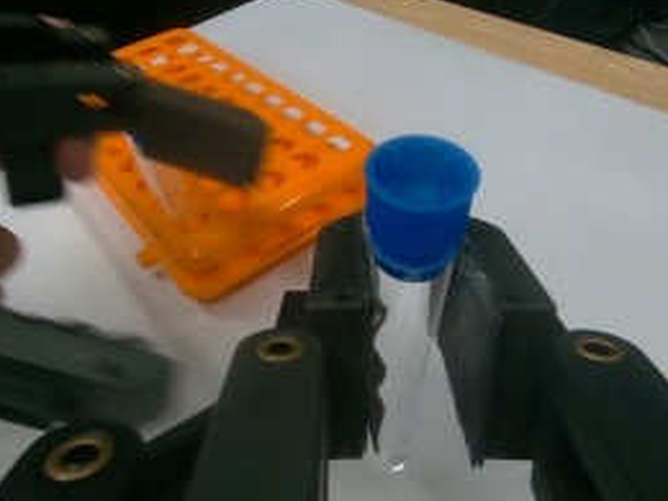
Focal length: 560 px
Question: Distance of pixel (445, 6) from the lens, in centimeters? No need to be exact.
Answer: 57 cm.

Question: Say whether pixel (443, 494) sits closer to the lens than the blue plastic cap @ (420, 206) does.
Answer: No.

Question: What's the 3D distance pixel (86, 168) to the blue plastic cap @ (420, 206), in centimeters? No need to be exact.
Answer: 13 cm.

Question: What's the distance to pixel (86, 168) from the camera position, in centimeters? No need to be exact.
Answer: 17 cm.

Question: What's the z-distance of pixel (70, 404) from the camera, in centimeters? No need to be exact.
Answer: 10 cm.

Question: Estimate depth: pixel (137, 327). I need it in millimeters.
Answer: 294 mm.

